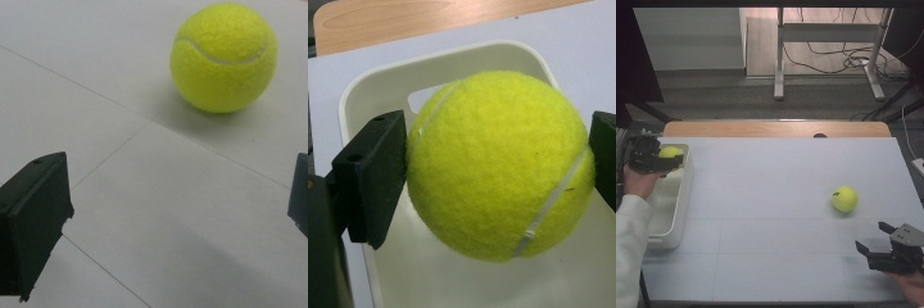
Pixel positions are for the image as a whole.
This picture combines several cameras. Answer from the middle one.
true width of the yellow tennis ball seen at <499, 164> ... 7cm
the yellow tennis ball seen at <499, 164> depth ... 9cm
